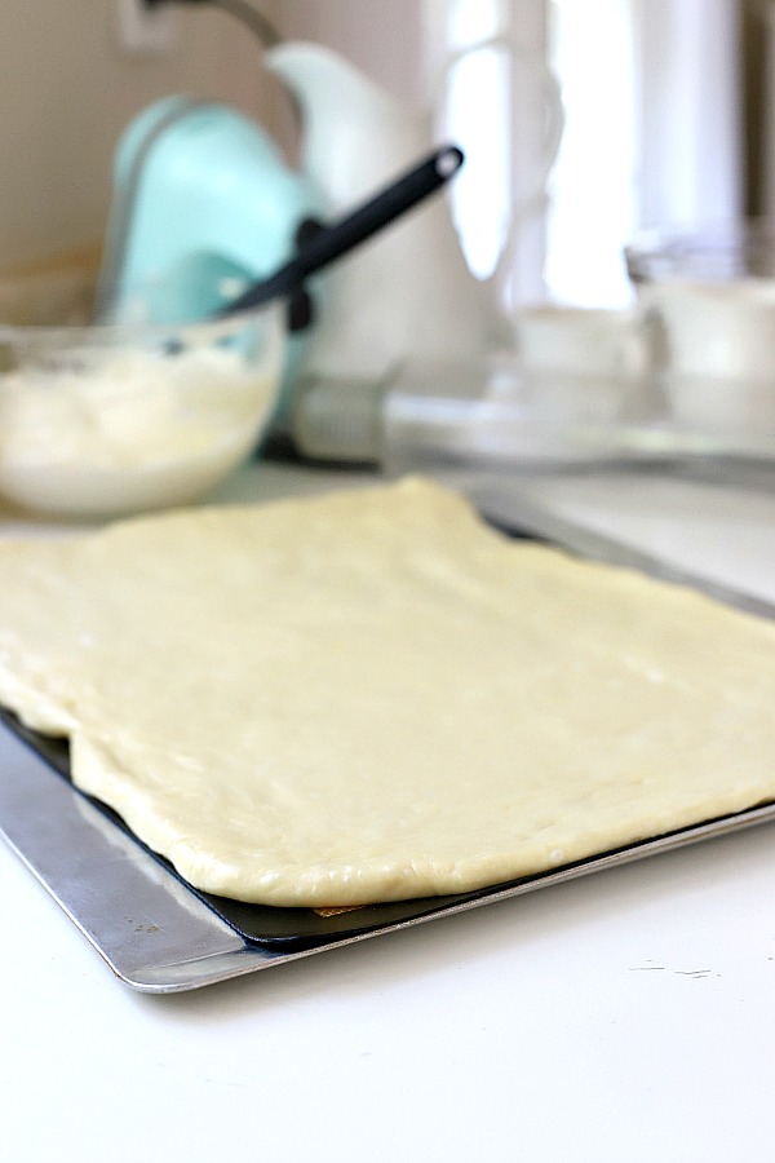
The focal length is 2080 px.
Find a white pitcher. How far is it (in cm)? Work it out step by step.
Location: (407, 253)
Edge pixels: (330, 49), (417, 357)
Size in pixels = √((417 − 330)² + (357 − 49)²) = 320 px
Physical size ≈ 24.2 cm
Depth = focal length × physical size / size in pixels = 2080 × 24.2 / 320 = 157.3 cm
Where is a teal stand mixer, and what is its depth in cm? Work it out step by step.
Location: (202, 219)
Edge pixels: (173, 97), (279, 420)
Size in pixels = √((279 − 173)² + (420 − 97)²) = 340 px
Physical size ≈ 25.8 cm
Depth = focal length × physical size / size in pixels = 2080 × 25.8 / 340 = 157.8 cm
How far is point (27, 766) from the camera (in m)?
1.073
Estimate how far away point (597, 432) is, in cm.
144.6
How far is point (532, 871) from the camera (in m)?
0.971
